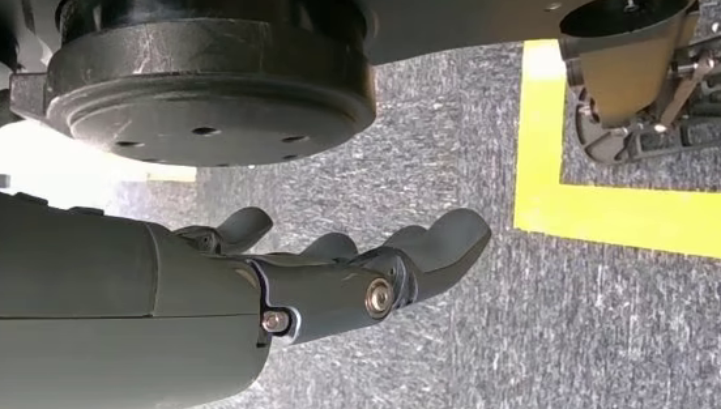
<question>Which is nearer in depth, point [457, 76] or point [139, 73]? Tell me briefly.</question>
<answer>Point [139, 73] is nearer.</answer>
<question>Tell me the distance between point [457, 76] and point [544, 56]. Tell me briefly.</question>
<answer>Somewhere around 13.0 centimeters.</answer>
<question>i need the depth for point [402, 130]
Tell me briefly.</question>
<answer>Around 88.7 centimeters.</answer>
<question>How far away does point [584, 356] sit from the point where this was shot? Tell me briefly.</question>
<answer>Roughly 68.4 centimeters from the viewpoint.</answer>
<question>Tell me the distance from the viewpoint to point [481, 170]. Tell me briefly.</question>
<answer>That's 78.9 centimeters.</answer>
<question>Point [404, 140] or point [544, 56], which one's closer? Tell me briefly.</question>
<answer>Point [544, 56] is the nearer one.</answer>
